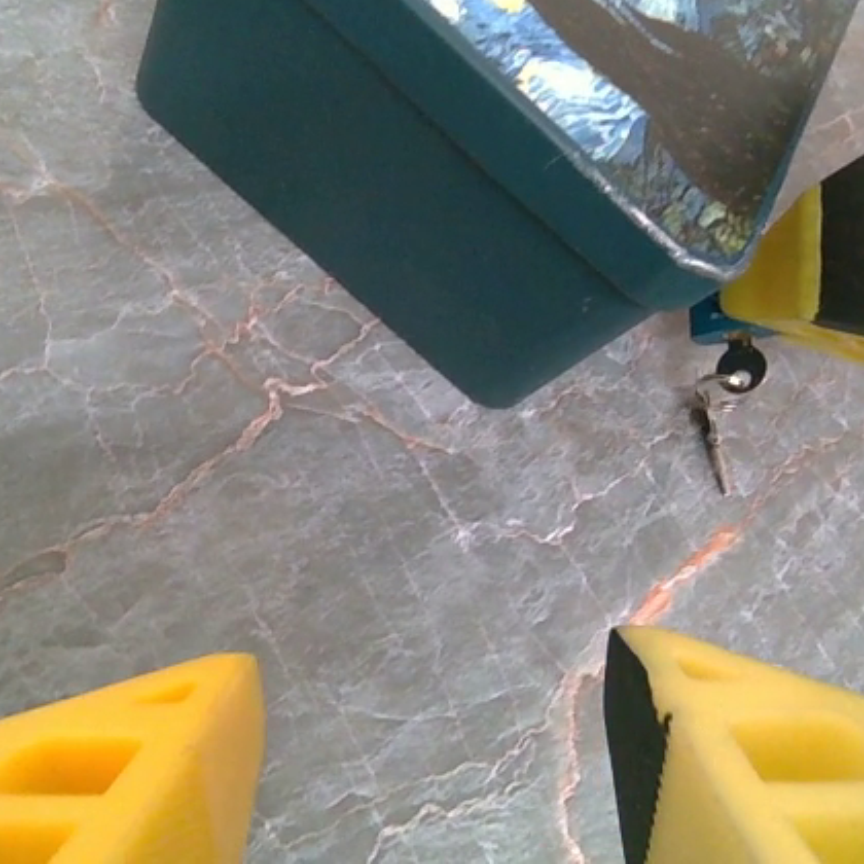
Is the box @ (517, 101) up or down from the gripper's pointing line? up
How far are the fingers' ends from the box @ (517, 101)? approximately 93 mm
